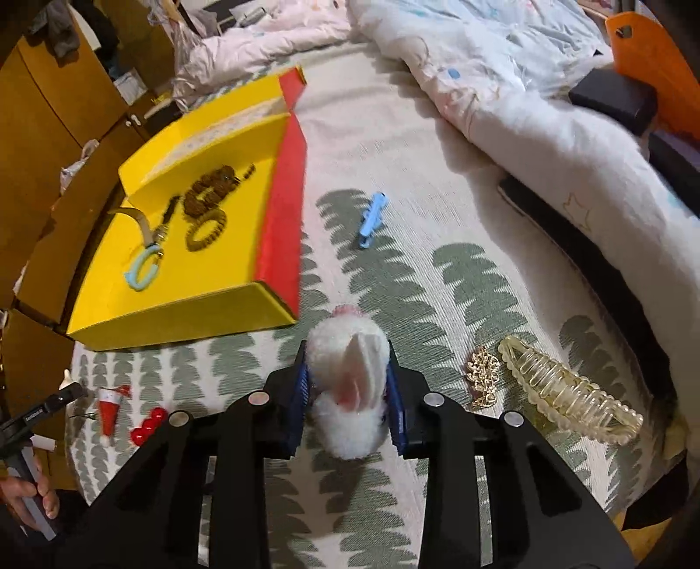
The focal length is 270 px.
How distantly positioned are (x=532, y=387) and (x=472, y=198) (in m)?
0.173

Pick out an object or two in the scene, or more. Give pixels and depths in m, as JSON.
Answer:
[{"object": "fluffy white clip", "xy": [350, 385], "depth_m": 0.080}]

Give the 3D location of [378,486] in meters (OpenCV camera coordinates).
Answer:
(0.020, 0.127, 0.132)

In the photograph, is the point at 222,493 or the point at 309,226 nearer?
the point at 222,493

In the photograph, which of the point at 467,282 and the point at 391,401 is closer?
the point at 391,401

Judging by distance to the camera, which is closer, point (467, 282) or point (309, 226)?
point (467, 282)

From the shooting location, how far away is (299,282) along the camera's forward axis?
0.203 meters

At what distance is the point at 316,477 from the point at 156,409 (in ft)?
0.516

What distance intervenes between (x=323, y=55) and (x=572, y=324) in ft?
2.599

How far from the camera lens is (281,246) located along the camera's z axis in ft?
0.593

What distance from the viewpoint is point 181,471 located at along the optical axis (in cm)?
4.6

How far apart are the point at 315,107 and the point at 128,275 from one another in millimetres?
368

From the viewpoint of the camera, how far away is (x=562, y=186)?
14.8cm

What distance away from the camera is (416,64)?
30.2 cm

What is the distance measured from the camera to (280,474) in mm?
150

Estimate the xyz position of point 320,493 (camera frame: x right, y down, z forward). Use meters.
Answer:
(-0.016, 0.139, 0.138)

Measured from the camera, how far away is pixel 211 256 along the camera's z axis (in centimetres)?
24.9

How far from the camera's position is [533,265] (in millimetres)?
183
